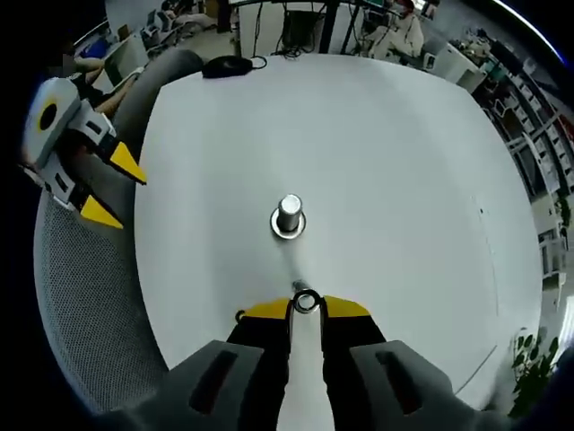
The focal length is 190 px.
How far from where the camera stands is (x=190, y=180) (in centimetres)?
21.7

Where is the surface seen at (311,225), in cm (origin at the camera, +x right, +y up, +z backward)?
(1.4, -1.2, -21.3)

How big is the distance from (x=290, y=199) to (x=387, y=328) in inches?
7.48

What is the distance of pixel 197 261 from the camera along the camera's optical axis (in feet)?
0.618

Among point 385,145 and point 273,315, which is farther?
point 385,145

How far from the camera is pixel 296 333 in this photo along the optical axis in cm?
17.5

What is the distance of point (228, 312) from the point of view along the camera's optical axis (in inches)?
6.89

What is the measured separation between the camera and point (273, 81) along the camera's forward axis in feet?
0.957

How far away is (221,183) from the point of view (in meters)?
0.219

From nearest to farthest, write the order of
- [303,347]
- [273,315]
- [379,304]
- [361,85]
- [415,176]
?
[273,315], [303,347], [379,304], [415,176], [361,85]

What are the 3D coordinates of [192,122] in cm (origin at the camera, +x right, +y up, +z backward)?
(-17.5, 15.2, -24.8)

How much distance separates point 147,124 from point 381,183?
425mm

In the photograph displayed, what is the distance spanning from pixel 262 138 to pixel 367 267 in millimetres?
214

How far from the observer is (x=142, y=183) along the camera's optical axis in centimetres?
13.7

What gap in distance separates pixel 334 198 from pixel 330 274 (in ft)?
0.291

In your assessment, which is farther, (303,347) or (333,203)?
(333,203)

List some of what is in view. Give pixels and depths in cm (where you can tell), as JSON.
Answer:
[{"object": "chair", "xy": [99, 305]}, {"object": "small dark washer", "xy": [306, 301]}, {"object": "computer mouse", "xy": [226, 65], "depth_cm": 27.5}]

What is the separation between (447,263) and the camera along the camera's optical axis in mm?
212
